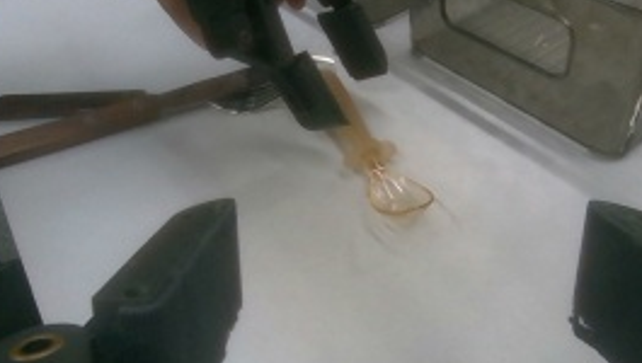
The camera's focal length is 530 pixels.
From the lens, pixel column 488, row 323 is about 19.6 cm away.
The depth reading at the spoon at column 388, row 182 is 25.7 cm.
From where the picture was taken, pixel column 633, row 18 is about 19.7 cm away.
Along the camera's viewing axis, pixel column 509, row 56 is 26.2 cm out.
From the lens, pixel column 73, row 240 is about 26.0 cm away.
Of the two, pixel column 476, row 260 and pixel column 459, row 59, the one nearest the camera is pixel column 476, row 260.
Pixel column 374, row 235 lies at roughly 23.5 cm from the camera.
